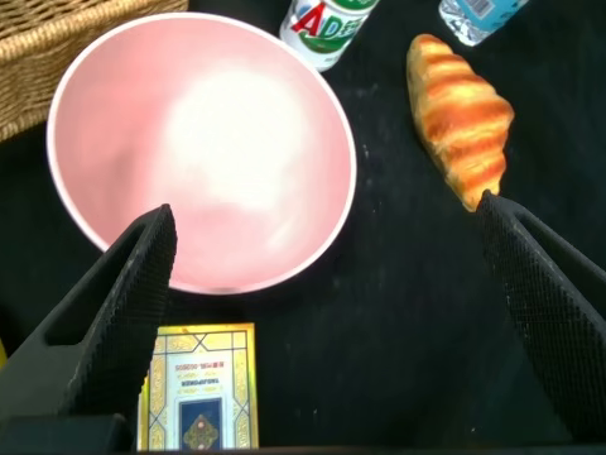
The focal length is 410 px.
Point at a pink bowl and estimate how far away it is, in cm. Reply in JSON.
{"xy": [197, 121], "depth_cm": 25.7}
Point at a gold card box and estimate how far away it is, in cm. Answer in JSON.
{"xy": [197, 411], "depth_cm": 20.9}
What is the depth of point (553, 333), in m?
0.085
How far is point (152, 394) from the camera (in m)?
0.206
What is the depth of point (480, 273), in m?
0.319
